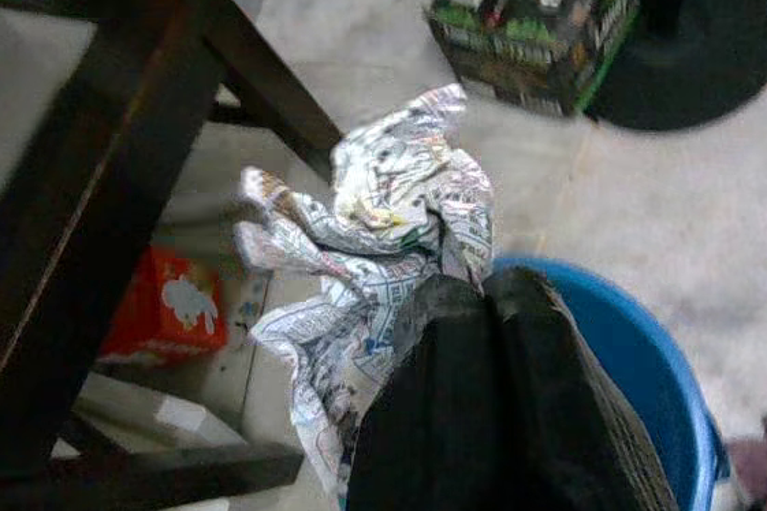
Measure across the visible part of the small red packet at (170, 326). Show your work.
Real size ≈ 13.3 cm
Opposite edges: (155, 363), (198, 264)
Apparent size = √((198 − 155)² + (363 − 264)²) = 108 px
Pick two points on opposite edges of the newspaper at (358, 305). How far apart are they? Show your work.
Real size ≈ 4.8 cm
Opposite edges: (264, 345), (491, 249)
Apparent size = √((491 − 264)² + (345 − 249)²) = 246 px
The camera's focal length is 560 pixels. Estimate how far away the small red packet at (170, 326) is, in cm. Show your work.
Distance = focal length × real size / apparent size = 560 × 13.3 / 108 = 69.0 cm
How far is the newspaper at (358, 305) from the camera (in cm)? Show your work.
Distance = focal length × real size / apparent size = 560 × 4.8 / 246 = 10.9 cm
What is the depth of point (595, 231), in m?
0.66
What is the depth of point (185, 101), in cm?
36.3
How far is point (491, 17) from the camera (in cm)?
59.8
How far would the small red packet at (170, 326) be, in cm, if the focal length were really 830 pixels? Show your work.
Distance = focal length × real size / apparent size = 830 × 13.3 / 108 = 102.2 cm
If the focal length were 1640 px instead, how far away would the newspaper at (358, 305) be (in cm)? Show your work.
Distance = focal length × real size / apparent size = 1640 × 4.8 / 246 = 32.0 cm
